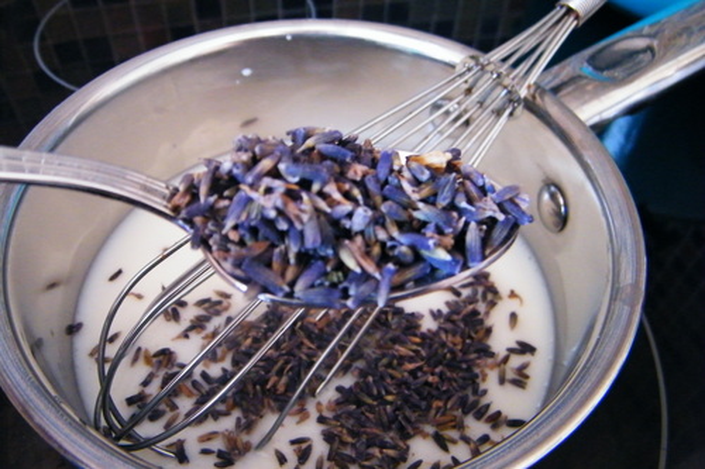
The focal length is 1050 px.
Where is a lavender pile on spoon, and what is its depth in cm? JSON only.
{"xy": [341, 217], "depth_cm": 18.9}
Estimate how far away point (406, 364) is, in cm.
23.0
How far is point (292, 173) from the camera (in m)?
0.19
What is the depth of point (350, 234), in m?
0.19
